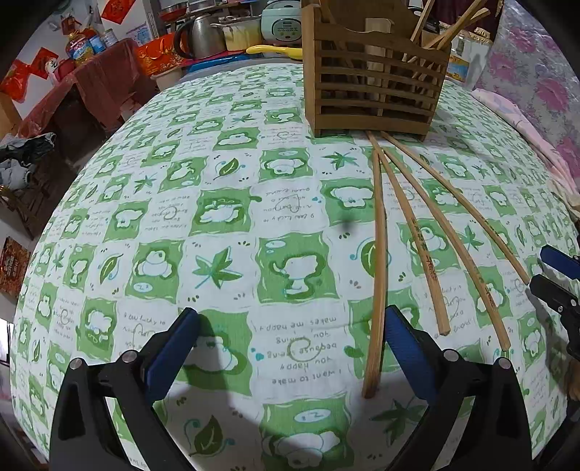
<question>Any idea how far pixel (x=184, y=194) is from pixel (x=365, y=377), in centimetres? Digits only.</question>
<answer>17.4</answer>
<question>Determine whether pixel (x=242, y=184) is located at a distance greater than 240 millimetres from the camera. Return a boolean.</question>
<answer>False</answer>
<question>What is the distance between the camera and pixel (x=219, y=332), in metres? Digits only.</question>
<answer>0.105</answer>
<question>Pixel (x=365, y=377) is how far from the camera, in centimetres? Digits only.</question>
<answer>9.2</answer>
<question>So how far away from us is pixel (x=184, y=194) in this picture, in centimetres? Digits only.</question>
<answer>16.0</answer>
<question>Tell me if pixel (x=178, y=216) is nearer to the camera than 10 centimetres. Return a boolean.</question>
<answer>False</answer>
